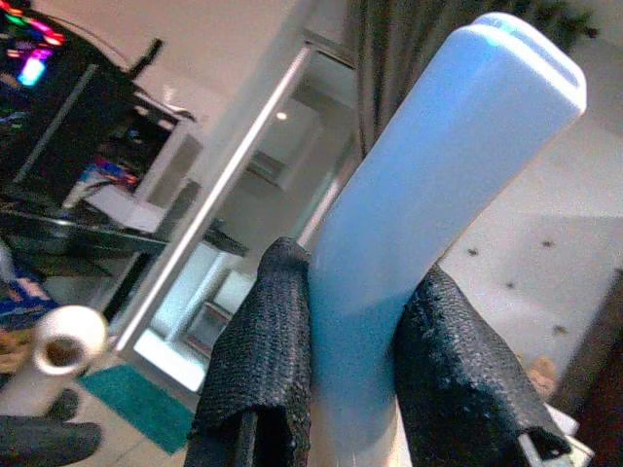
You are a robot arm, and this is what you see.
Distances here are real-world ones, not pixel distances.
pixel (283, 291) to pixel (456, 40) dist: 5 cm
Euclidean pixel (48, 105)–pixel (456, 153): 102 cm
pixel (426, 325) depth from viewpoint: 6 cm
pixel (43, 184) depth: 92 cm
